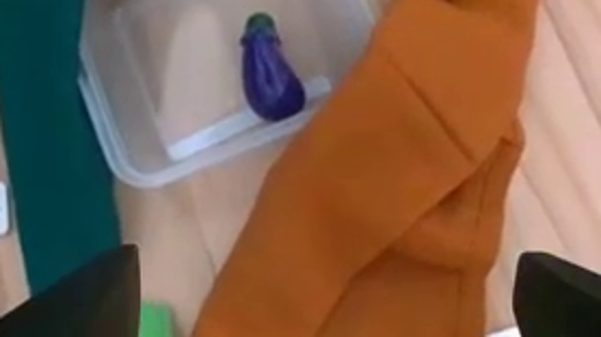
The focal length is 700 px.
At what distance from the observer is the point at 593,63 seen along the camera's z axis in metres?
0.459

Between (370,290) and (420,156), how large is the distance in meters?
0.088

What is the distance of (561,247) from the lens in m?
0.436

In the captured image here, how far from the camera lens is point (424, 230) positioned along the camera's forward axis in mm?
399

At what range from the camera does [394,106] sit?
0.385m

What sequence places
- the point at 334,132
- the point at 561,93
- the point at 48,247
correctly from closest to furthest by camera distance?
the point at 334,132 → the point at 48,247 → the point at 561,93

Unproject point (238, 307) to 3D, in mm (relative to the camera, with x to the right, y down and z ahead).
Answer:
(-37, 82, 413)

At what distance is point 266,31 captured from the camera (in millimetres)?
441

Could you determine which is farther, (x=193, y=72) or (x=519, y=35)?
(x=193, y=72)

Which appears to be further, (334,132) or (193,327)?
(193,327)

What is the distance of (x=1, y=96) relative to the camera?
0.427m

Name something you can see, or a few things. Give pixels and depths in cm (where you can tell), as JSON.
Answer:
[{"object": "clear tupperware", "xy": [197, 91]}, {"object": "orange cloth", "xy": [403, 156], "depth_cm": 39.2}, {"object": "purple eggplant", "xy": [269, 70], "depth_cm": 43.2}]

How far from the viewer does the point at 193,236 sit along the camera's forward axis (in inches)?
17.62

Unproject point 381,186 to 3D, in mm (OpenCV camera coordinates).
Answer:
(44, 10, 393)

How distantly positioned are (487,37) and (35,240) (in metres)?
0.302

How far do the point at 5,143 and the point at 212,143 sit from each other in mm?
132

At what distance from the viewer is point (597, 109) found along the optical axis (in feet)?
1.486

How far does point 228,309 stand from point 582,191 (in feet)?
0.752
